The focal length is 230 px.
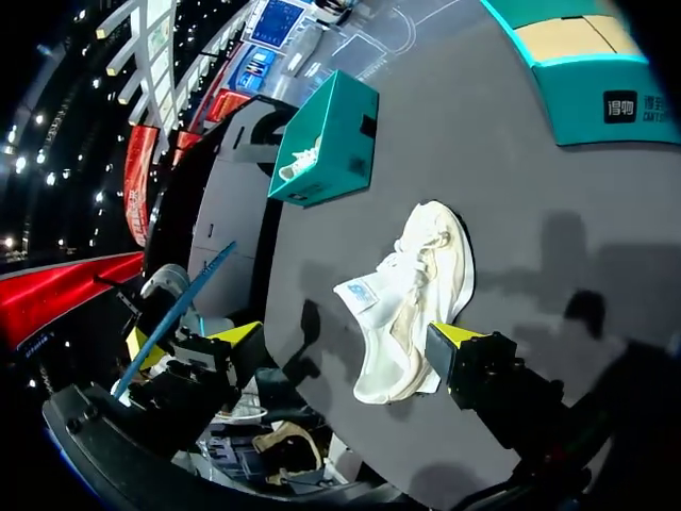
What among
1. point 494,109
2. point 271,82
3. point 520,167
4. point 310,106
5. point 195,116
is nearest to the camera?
point 520,167

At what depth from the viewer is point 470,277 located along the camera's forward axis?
265 millimetres

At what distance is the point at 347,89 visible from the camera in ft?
1.535

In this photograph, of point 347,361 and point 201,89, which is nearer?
point 347,361

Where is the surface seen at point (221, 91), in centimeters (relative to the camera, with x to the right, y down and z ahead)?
(-358.5, -447.8, 471.2)

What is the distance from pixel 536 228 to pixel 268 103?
3.326 metres

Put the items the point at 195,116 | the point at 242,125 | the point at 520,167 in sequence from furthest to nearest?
the point at 195,116 → the point at 242,125 → the point at 520,167

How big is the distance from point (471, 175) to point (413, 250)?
157mm

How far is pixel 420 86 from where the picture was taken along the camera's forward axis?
0.395m

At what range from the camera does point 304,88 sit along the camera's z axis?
12.960 ft

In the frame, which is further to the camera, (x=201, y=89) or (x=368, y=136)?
(x=201, y=89)

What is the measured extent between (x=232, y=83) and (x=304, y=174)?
23.268ft

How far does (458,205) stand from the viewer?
12.14 inches

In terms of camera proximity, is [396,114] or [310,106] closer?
[396,114]

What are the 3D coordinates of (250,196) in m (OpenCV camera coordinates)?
(-1.131, -0.580, 2.502)

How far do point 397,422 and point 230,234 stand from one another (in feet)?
8.357

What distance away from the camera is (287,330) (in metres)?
0.741

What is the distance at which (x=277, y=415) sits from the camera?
3.414ft

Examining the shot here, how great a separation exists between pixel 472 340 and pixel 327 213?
592 mm

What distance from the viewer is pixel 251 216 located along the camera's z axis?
2.514 metres

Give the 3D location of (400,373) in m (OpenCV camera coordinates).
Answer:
(0.072, 0.166, 0.251)

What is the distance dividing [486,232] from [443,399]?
0.827 ft

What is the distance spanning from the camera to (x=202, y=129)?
15.030ft
